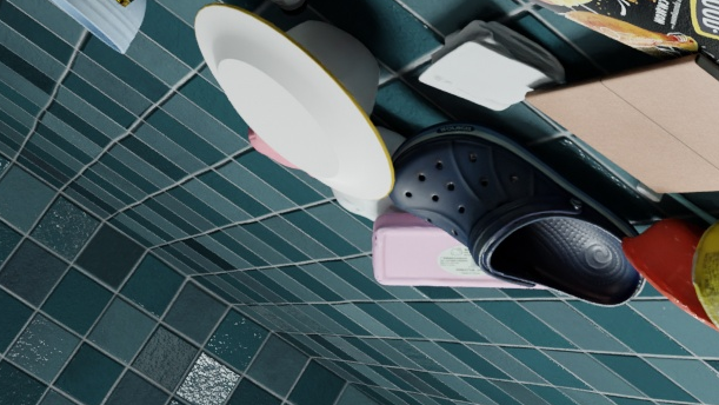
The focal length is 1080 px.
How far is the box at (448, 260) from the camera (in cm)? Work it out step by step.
Edge pixels: (377, 281), (536, 285)
Physical span ≈ 16.3 cm
Span in pixels = sqrt((536 - 377)^2 + (285 - 281)^2) = 159 px
Distance = focal length * physical span / span in pixels = 1080 * 16.3 / 159 = 110.7 cm
